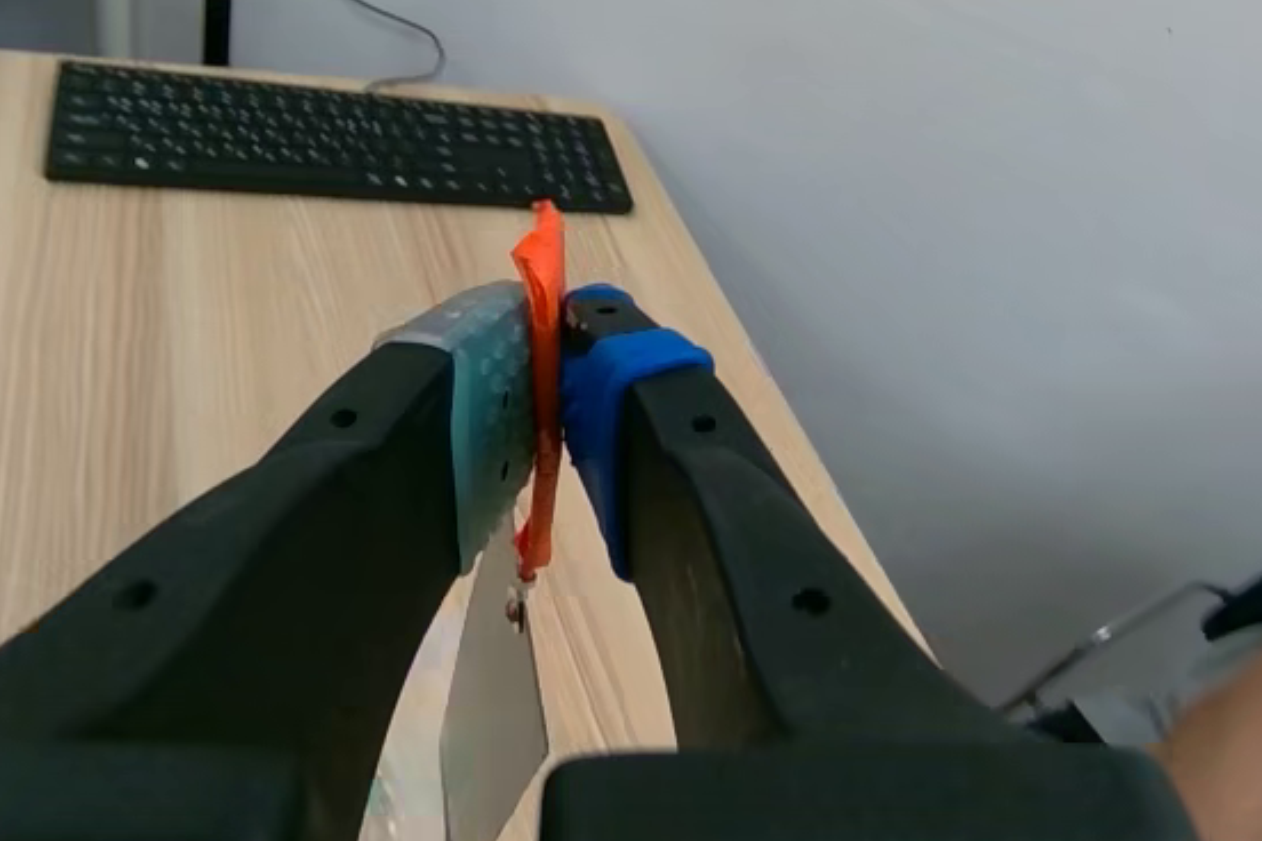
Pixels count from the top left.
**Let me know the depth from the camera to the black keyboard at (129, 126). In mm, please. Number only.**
592

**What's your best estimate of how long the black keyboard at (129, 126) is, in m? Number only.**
0.402

